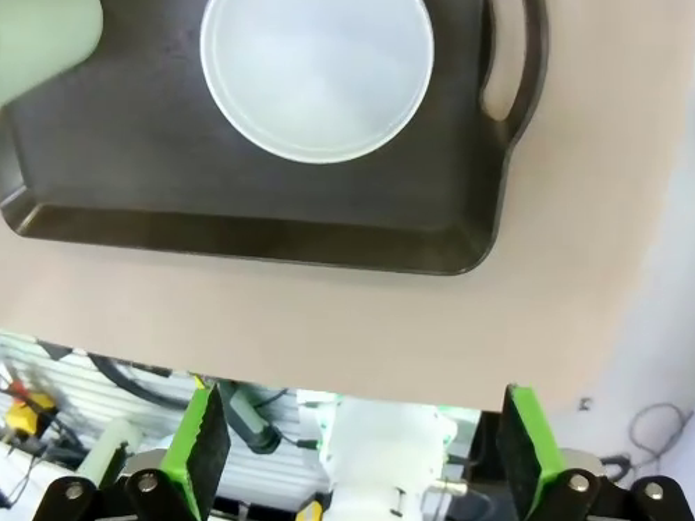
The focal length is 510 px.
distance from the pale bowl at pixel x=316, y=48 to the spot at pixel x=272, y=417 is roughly 0.579 meters
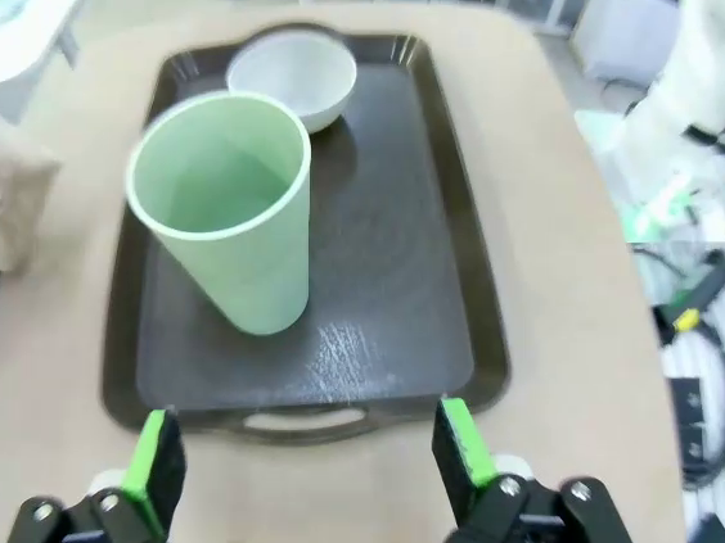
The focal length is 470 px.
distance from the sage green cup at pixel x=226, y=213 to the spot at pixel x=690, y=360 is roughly 0.573 meters
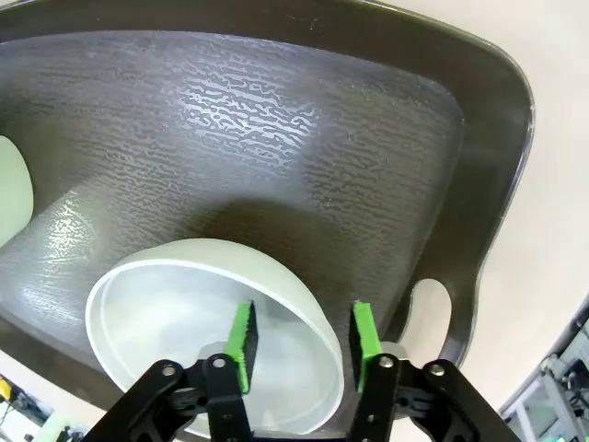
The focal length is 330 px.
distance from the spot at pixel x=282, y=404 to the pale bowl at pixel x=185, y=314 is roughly 0.067 meters
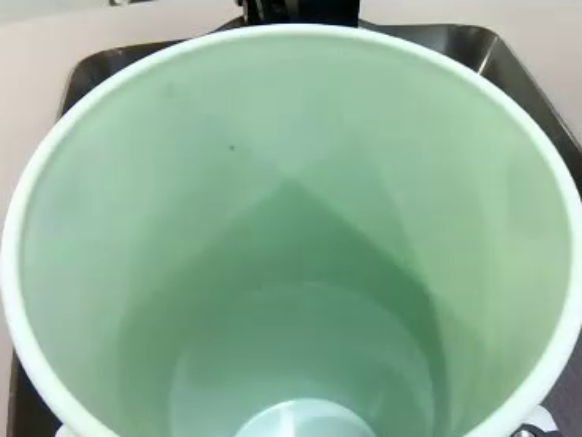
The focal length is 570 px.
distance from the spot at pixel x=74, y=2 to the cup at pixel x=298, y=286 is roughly 2.483 meters
